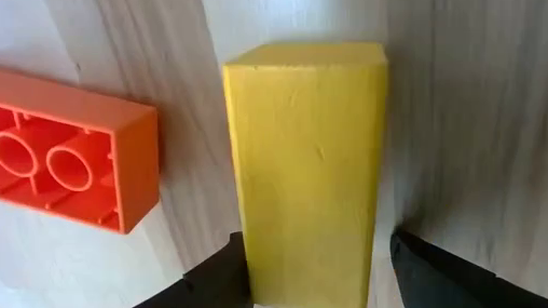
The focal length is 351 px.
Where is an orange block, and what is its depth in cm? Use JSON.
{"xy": [48, 144], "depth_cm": 9.2}
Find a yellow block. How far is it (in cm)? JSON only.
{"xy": [306, 176], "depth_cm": 7.3}
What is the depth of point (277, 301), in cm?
9.1
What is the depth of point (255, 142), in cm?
7.2
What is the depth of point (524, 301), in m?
0.063
